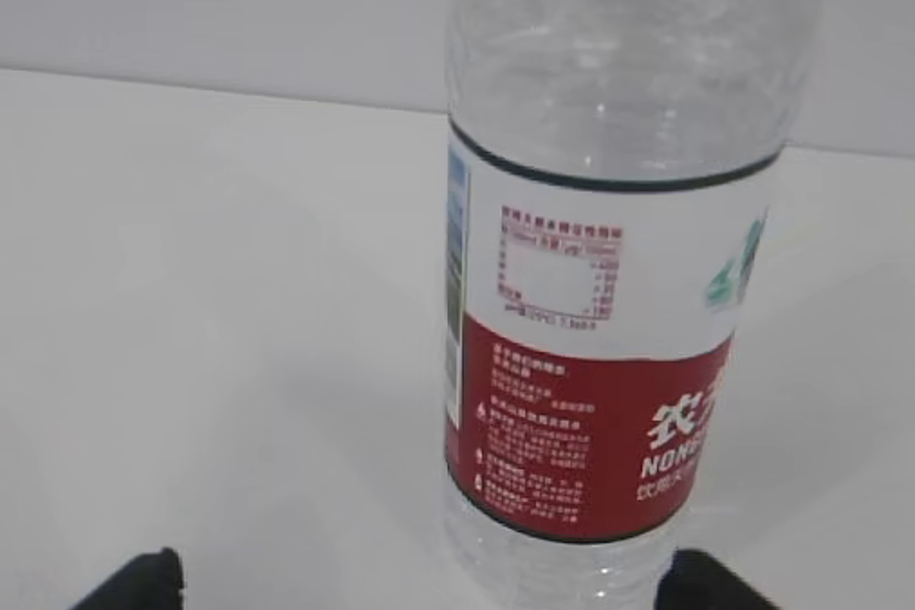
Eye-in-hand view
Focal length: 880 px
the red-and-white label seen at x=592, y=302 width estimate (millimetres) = 57
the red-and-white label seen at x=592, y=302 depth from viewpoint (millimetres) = 161
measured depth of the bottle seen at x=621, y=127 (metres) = 0.143
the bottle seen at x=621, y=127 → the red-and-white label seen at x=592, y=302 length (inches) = 1.3
